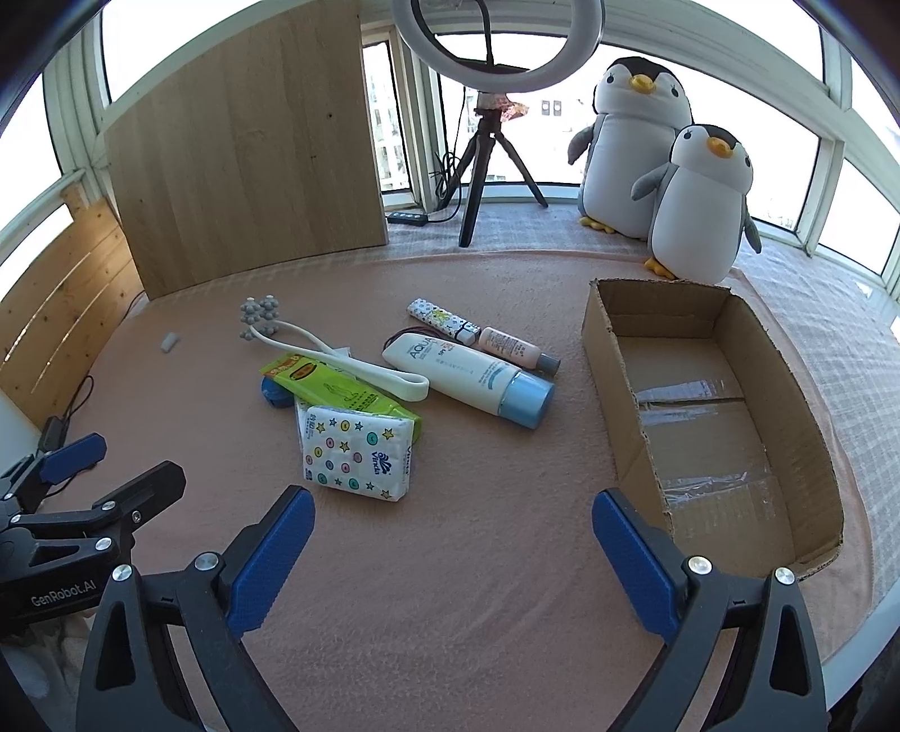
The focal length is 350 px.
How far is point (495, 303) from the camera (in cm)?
35.6
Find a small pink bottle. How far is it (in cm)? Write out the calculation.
Pixel: (495, 342)
Edges: (479, 335), (557, 368)
Span in the image = √((557 − 479)² + (368 − 335)²) = 85 px
Real span ≈ 7.4 cm
Distance = focal length × real span / span in the image = 350 × 7.4 / 85 = 30.5 cm
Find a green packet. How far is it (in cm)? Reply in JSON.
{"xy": [320, 384], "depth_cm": 27.6}
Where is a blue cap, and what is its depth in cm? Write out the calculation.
Pixel: (526, 397)
Edges: (516, 422), (535, 376)
Span in the image = √((535 − 516)² + (422 − 376)²) = 50 px
Real span ≈ 3.7 cm
Distance = focal length × real span / span in the image = 350 × 3.7 / 50 = 25.9 cm
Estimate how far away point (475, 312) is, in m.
0.349
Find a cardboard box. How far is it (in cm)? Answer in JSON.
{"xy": [723, 461], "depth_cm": 21.4}
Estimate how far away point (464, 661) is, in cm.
16.3
